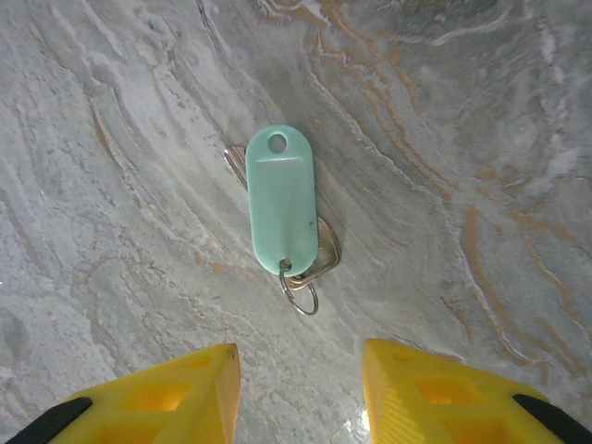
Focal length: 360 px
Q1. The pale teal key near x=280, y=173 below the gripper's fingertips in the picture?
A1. nope

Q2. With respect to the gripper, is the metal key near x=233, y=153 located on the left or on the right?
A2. left

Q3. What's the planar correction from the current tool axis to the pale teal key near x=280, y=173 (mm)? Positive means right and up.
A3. -6, 36

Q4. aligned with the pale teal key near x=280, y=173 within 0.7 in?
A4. nope

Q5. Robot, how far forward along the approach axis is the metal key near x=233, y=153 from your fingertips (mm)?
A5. 51

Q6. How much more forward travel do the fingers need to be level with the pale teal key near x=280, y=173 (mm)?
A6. 45

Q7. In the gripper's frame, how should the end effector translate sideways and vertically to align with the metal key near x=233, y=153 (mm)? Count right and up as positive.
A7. -22, 41

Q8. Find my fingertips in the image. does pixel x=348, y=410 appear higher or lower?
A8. lower

